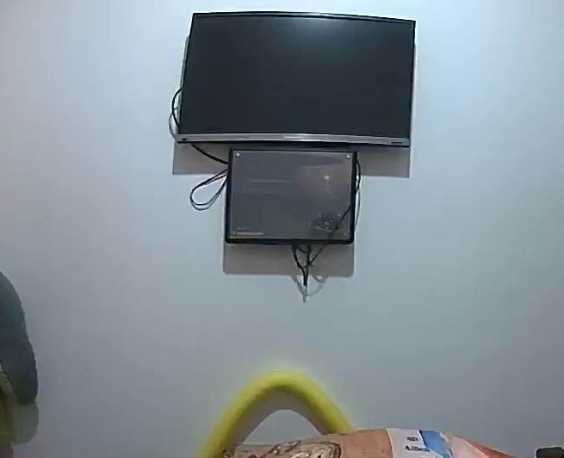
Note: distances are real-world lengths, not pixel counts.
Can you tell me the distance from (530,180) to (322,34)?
867 millimetres

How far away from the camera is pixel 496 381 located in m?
1.668

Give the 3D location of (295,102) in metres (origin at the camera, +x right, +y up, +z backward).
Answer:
(0.029, 0.395, -1.639)

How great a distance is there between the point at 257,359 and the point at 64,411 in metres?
0.734

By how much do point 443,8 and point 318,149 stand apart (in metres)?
0.698

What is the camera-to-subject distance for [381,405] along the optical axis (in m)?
1.672

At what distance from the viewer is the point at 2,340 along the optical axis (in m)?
1.568

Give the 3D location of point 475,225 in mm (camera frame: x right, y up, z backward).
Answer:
(639, 20, -1685)

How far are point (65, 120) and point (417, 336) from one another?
1.431 meters

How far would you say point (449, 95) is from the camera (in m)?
1.704

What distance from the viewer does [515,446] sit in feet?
5.448

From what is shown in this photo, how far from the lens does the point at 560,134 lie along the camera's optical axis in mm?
1689

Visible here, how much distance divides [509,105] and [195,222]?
1123 millimetres

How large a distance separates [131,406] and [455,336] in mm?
1134

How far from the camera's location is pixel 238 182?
1.631 meters

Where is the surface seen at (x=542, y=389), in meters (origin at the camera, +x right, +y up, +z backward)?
(0.925, -0.565, -1.663)

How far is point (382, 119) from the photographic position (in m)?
1.634

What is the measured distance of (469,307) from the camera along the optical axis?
167.7 cm
